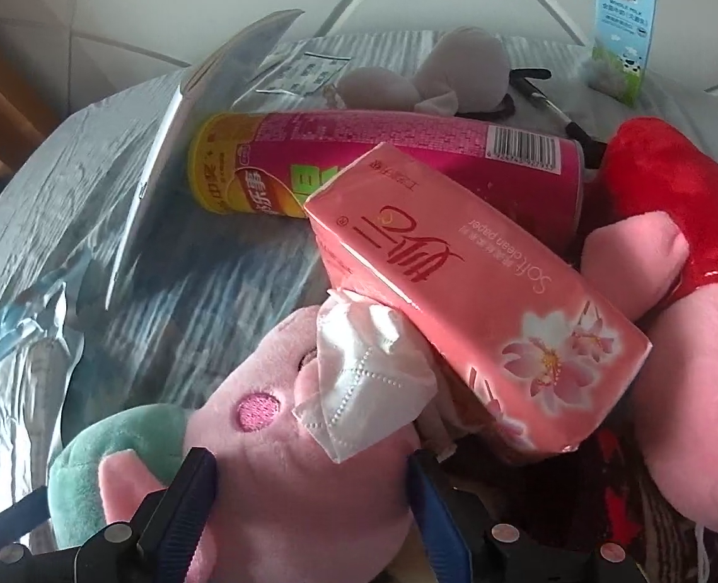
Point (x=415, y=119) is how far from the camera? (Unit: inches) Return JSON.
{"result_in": 6.9}

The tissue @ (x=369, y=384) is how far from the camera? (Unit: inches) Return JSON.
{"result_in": 3.9}

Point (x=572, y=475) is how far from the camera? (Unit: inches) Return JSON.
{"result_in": 4.3}

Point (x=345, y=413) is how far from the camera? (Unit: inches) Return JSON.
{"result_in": 3.8}

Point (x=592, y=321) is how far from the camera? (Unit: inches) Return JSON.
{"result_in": 3.8}

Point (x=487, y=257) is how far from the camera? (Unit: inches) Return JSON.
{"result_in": 4.4}

